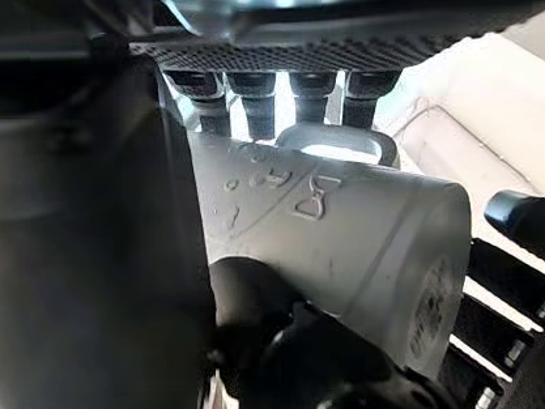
Q: When you look at this photo, can you tell me which of the two, pixel (229, 361) or pixel (445, 103), is positioned farther away from the camera that took it? Tell me briefly.
A: Pixel (445, 103), by depth.
Q: Tell me the distance between pixel (445, 103) and pixel (254, 358). In mm, please. Tell me briefly.
A: I'd say 1103 millimeters.
Q: What's the depth of pixel (254, 358) in this frame (mm)? Tell me briefly.
A: Roughly 71 millimeters.
Q: How far is pixel (284, 390) from me, looking through this camera (mm)? Tell me briefly.
A: Depth: 64 millimeters.
Q: Need depth of pixel (195, 28) from the camera. In mm, please. Tell me briefly.
A: 60 millimeters or so.
Q: Please determine how far apart pixel (284, 390) and pixel (205, 85) are. In mm, please. Tell me briefly.
A: About 91 millimeters, straight-line.
